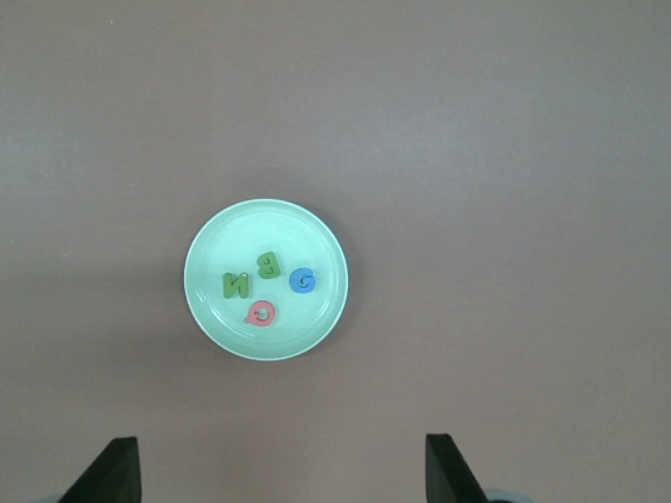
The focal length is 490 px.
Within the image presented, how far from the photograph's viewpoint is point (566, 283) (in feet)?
2.009

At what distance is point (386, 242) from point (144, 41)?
1.235ft

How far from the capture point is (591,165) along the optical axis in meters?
0.598

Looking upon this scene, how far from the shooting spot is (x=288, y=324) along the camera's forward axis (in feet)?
1.990

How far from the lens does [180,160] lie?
1.927 feet

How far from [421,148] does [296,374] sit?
323mm

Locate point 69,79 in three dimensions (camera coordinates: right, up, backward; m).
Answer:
(-0.322, 0.208, -0.574)

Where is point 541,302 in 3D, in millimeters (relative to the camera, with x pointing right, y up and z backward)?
(257, -64, -614)

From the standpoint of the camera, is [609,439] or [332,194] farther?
[609,439]

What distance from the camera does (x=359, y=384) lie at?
621 mm

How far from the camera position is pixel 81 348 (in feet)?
1.997

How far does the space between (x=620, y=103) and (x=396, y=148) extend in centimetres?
27.0

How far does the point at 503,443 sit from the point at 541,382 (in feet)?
0.311

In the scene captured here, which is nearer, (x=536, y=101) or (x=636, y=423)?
(x=536, y=101)

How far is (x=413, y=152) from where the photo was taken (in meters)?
0.592

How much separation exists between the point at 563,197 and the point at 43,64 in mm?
651

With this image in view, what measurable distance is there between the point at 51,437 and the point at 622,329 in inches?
29.83

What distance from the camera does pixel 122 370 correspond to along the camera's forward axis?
61.3cm

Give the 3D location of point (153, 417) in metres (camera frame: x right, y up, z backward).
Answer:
(-0.240, -0.219, -0.620)

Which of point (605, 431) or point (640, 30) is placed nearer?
point (640, 30)

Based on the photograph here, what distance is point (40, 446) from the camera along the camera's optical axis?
0.622m
